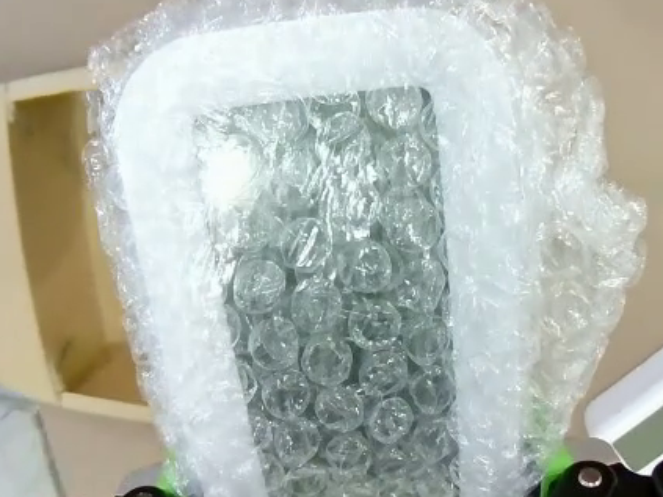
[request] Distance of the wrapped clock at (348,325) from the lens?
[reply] 9.7cm.
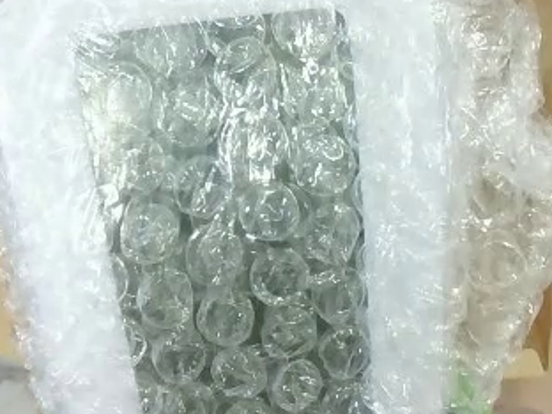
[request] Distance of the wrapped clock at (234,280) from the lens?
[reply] 9.7cm.
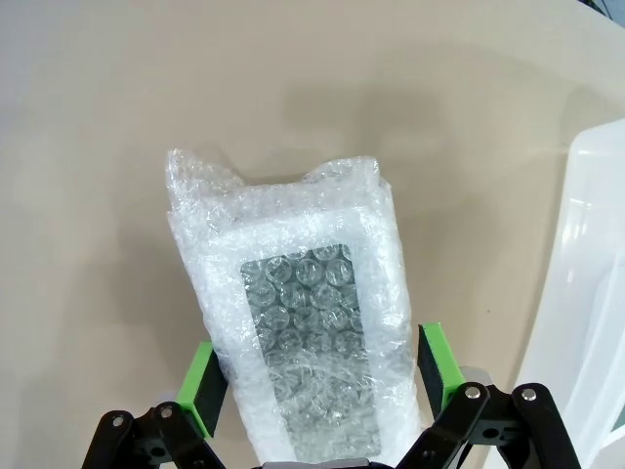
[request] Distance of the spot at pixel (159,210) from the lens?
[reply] 17.1cm.
